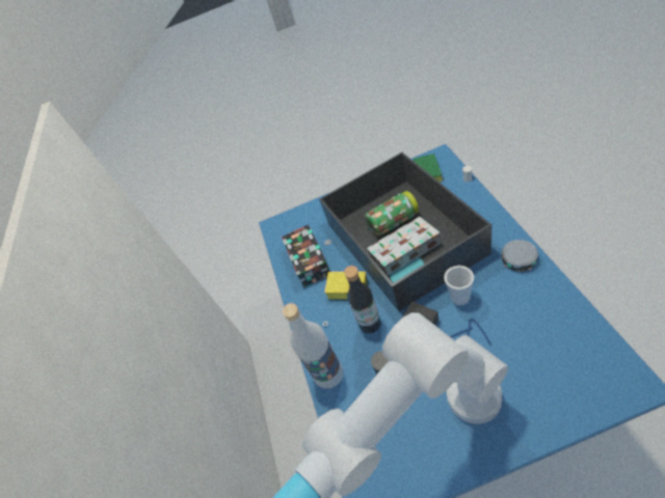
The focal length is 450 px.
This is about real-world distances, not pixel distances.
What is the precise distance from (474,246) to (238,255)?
1493mm

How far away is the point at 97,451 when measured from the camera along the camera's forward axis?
72.0 centimetres

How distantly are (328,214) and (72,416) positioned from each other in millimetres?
819

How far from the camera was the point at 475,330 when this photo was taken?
1.076 metres

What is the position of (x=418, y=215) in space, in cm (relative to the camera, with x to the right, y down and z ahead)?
(26.0, -10.2, 135.0)

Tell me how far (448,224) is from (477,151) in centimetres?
127.3

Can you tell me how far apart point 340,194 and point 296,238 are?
0.617ft

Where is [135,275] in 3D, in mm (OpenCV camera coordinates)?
(-501, 67, 1134)

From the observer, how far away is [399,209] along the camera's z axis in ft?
4.233

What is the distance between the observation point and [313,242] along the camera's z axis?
130.1cm

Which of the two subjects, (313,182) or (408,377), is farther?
(313,182)

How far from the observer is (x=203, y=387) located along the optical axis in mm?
1261

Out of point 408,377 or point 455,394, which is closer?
point 408,377

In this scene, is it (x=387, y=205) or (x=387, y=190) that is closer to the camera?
(x=387, y=205)

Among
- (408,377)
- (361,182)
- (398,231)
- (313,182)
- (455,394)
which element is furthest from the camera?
(313,182)

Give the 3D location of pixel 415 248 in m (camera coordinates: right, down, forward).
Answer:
(0.224, -0.001, 1.209)

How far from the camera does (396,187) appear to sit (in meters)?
1.449

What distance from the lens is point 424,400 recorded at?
100.0 centimetres

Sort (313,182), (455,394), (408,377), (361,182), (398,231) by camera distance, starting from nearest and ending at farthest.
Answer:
(408,377), (455,394), (398,231), (361,182), (313,182)

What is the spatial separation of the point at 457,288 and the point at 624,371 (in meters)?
0.377

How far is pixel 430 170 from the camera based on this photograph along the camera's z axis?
1418mm

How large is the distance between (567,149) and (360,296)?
176.9 cm

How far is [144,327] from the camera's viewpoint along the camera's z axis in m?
1.065
